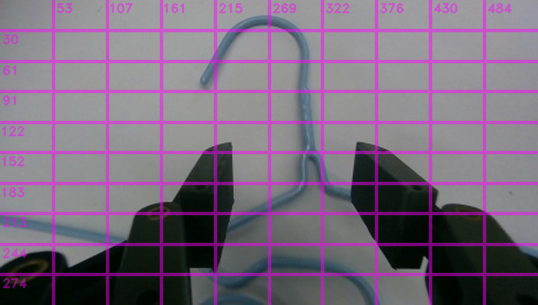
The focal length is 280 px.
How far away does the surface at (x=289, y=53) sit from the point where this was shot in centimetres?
15.3 centimeters
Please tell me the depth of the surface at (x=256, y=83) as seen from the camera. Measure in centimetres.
15.1 centimeters
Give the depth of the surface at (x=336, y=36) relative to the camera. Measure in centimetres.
15.3 centimeters
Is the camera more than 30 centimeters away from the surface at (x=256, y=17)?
no
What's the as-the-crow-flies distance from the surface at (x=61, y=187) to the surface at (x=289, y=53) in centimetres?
14.5 centimeters
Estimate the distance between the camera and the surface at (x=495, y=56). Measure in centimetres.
14.4 centimeters
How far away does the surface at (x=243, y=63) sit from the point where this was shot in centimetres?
15.5 centimeters
